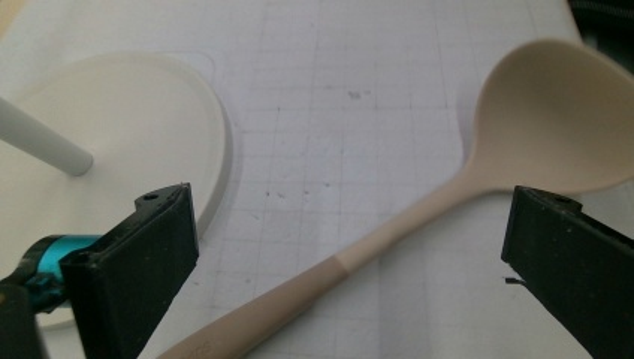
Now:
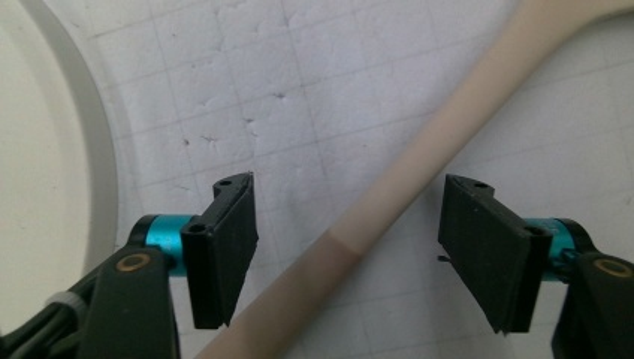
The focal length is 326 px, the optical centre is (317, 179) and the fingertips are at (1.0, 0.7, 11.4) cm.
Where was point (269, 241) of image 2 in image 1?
[293, 262]
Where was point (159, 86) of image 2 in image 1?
[265, 162]
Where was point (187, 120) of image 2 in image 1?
[273, 182]
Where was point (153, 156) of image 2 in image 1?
[246, 195]
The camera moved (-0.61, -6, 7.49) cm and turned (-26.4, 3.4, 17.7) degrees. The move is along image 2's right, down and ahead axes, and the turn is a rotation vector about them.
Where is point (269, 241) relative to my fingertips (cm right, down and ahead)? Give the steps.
In image 1: (293, 262)
Lens distortion: small
Corrected for the turn = (293, 262) rotated by (26.4, -3.4, -17.7) degrees = (277, 118)
Shift in y = 118 − 241 = -123 px
Pixels from centre = 118 − 179 = -61 px
Depth = (focal length × move down − pixels from centre × move ahead) ÷ shift = (326 × (-6) − (-61) × 7.49) ÷ (-123) = (-1956 − (-456.89)) ÷ (-123) = -1499.11 ÷ (-123) = 12.2 cm
Right of the camera = (x − centre x) × depth ÷ focal length = (269 − 317) × 12.2 ÷ 326 = -1.8 cm
Down from the camera = (y − centre y) × depth ÷ focal length = (241 − 179) × 12.2 ÷ 326 = 2.3 cm
Offset = (right, down, depth) − fingertips = (-1.8, 2.3, 12.2) − (1.0, 0.7, 11.4) = (-2.8, 1.6, 0.8) cm
Between the fingers? maybe
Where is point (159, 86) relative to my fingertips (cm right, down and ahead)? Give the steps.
In image 1: (265, 162)
Lens distortion: small
Corrected for the turn = (265, 162) rotated by (26.4, -3.4, -17.7) degrees = (208, 21)
Shift in y = 21 − 86 = -65 px
Pixels from centre = 21 − 179 = -158 px
Depth = (focal length × move down − pixels from centre × move ahead) ÷ shift = (326 × (-6) − (-158) × 7.49) ÷ (-65) = (-1956 − (-1183.42)) ÷ (-65) = -772.58 ÷ (-65) = 11.9 cm
Right of the camera = (x − centre x) × depth ÷ focal length = (159 − 317) × 11.9 ÷ 326 = -5.8 cm
Down from the camera = (y − centre y) × depth ÷ focal length = (86 − 179) × 11.9 ÷ 326 = -3.4 cm
Offset = (right, down, depth) − fingertips = (-5.8, -3.4, 11.9) − (1.0, 0.7, 11.4) = (-6.8, -4.1, 0.5) cm
Between the fingers? no
